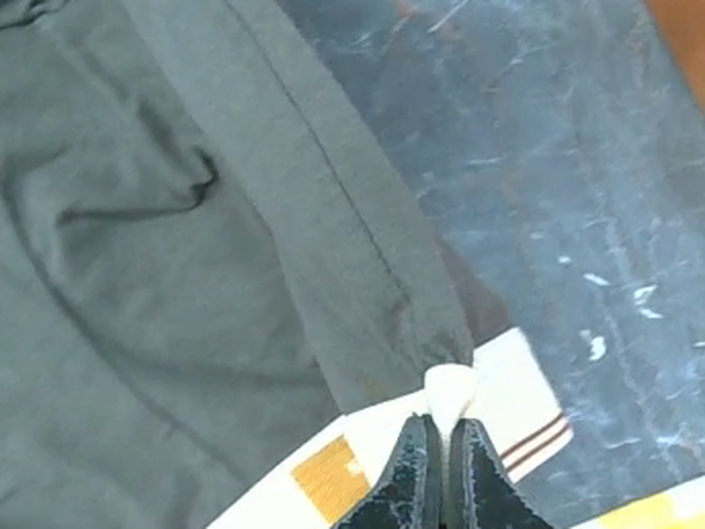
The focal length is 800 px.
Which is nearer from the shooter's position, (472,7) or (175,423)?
(175,423)

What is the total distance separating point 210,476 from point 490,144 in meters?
0.142

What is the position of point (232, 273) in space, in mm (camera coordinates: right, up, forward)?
(-37, -3, 262)

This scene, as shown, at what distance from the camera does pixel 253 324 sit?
0.849 ft

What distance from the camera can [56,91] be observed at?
272 mm

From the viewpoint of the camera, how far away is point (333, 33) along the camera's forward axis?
0.280 metres

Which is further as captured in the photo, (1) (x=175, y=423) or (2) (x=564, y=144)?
(2) (x=564, y=144)

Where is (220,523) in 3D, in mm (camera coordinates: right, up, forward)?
(-40, -79, 245)

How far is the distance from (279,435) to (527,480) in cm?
8.1

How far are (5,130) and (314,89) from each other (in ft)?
0.440

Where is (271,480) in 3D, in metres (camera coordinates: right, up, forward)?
(-0.024, -0.067, 0.247)

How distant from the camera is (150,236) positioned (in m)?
0.263

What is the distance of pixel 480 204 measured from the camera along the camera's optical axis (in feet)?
0.886

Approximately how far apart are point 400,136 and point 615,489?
0.138 m

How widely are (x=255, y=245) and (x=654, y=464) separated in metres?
0.150

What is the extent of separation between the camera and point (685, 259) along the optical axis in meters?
0.269

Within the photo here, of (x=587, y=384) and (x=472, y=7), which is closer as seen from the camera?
(x=587, y=384)

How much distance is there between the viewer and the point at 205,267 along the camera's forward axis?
0.860 feet

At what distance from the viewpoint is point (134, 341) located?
0.256m

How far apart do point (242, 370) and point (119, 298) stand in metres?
0.044

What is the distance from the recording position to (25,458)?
248 mm
